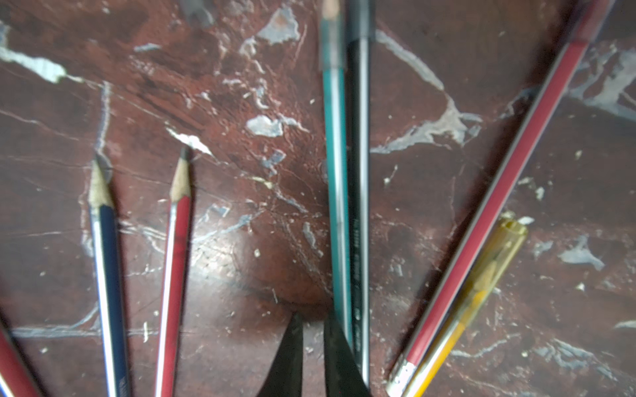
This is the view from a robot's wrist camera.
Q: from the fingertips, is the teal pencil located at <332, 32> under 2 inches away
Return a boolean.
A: False
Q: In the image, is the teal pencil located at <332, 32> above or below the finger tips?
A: Above
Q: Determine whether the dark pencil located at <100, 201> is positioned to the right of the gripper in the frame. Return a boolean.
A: False
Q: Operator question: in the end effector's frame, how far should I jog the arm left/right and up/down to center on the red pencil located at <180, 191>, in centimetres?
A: left 4.9 / up 5.3
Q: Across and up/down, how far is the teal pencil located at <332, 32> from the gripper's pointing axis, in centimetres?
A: right 0.6 / up 10.0
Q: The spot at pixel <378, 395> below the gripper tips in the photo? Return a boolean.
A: True
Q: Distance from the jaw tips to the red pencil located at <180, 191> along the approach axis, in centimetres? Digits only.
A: 1.1
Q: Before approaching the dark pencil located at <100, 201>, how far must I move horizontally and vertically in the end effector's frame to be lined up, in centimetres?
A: left 7.6 / up 5.0
